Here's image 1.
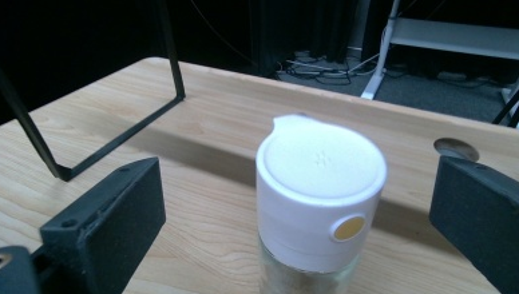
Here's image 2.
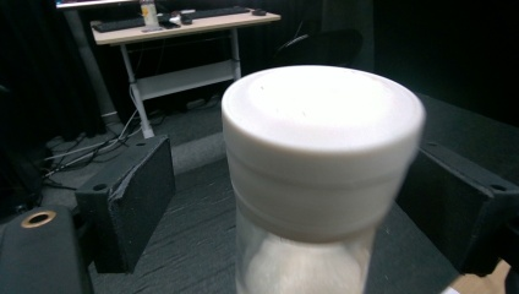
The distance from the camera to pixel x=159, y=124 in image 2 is 202.0 centimetres.
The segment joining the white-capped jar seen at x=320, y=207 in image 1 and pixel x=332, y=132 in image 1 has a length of 4.4 centimetres.
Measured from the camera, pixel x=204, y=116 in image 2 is 213.9 centimetres away.
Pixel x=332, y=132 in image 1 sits 13.7 centimetres from the camera.
